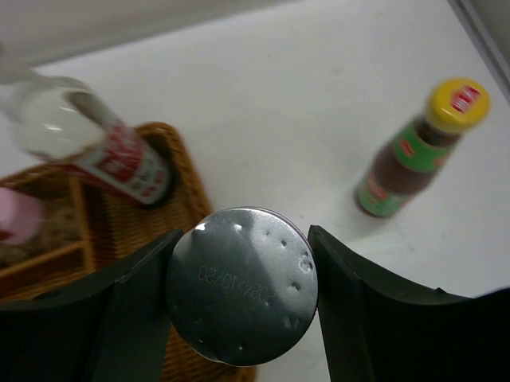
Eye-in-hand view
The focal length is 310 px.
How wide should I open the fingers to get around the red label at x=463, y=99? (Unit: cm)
1.1 cm
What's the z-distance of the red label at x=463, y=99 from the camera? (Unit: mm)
181 mm
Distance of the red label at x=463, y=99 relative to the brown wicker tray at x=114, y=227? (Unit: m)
0.359 m
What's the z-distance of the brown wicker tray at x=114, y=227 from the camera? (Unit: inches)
14.6 in
